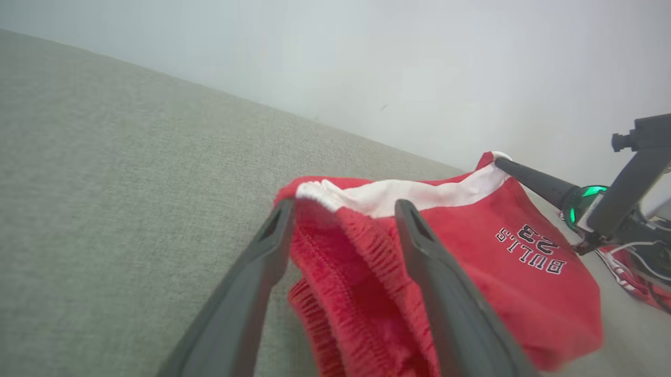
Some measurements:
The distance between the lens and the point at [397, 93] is 49.4 centimeters.
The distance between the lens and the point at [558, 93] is 54.2 centimeters.
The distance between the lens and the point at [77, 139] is 14.7 centimeters.
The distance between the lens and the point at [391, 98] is 49.7 centimeters.
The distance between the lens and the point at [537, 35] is 45.6 centimeters.
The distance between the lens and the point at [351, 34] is 41.5 centimeters.
